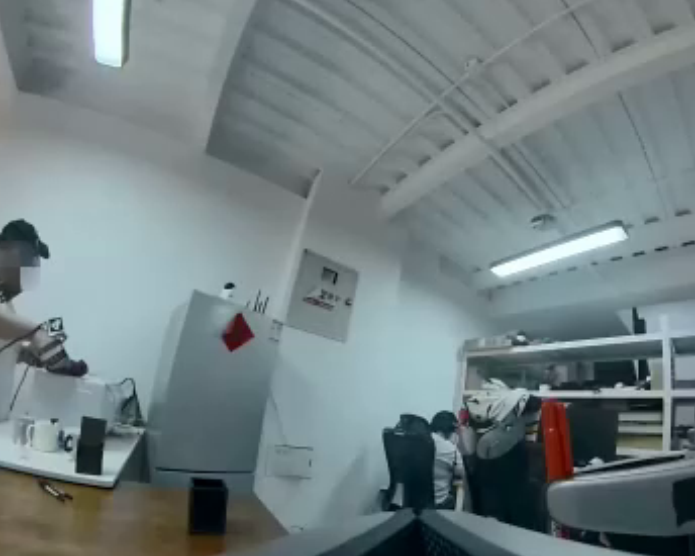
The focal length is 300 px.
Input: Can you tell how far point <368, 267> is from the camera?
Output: ~257.9 centimeters
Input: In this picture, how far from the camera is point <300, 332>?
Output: ~213.4 centimeters
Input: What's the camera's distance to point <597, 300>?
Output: ~263.1 centimeters
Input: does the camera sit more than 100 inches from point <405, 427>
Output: No
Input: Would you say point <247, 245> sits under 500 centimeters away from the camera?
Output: Yes
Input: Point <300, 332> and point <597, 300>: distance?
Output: ~304.0 centimeters
